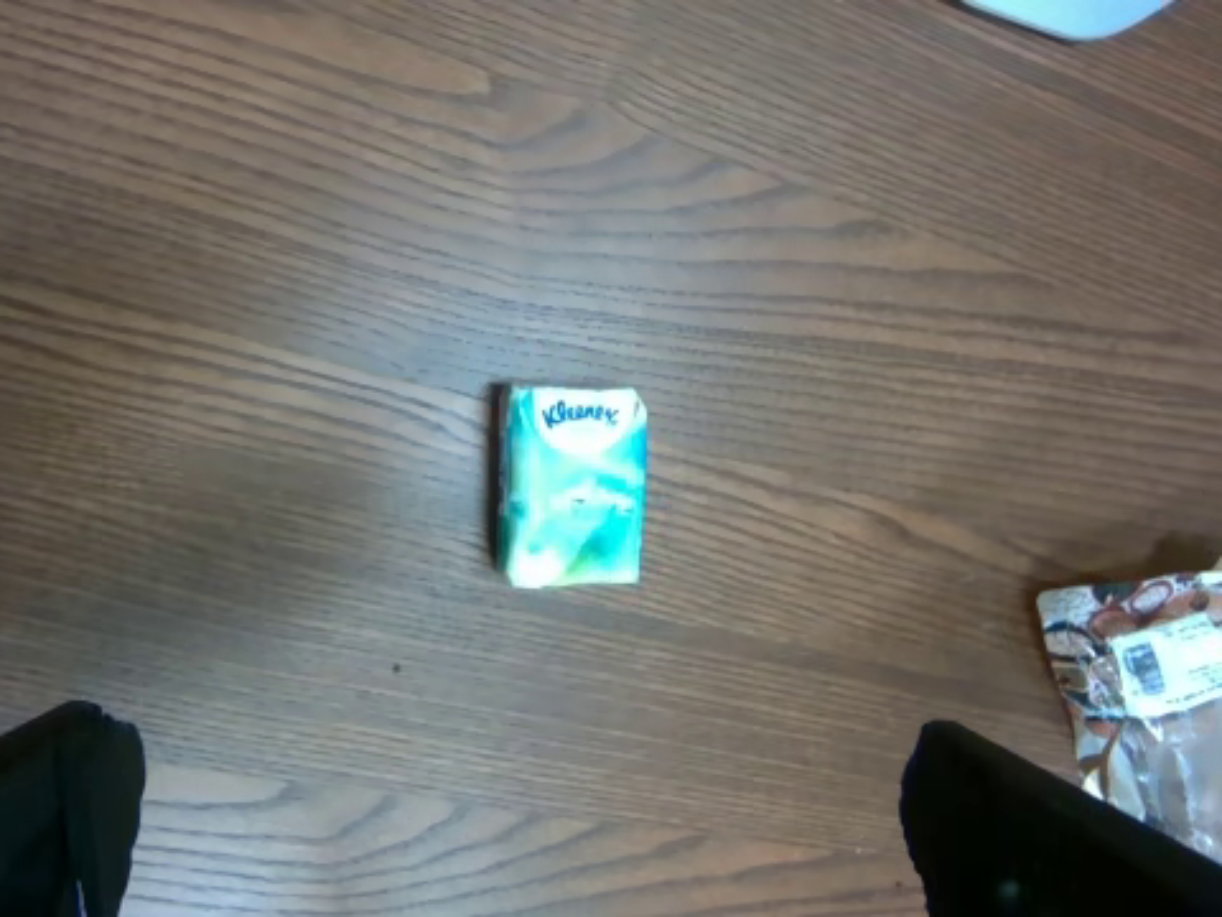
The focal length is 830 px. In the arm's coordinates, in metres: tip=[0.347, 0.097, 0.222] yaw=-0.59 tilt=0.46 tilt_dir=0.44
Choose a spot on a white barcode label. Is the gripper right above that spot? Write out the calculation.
White barcode label: pixel (1174, 653)
Going straight down, the gripper lands at: (364, 506)
Error right in the image ≈ 0.365 m
Error up in the image ≈ -0.071 m
Image right, in the arm's axes = (cos(yaw), sin(yaw)) = (cos(-0.59), sin(-0.59)) = (0.831, -0.556)
Image up, in the arm's axes = (-sin(yaw), cos(yaw)) = (0.556, 0.831)
Move = error right · image right + error up · image up = 0.365 · (0.831, -0.556) + (-0.071) · (0.556, 0.831) = (0.264, -0.262) m
Target = tip + move = (0.347, 0.097) + (0.264, -0.262) = (0.611, -0.165) m
Distance to move = √(0.264² + (-0.262)²) = 0.372 m
Lined up (within 0.02 m)? 0.372 ≥ 0.02, so no
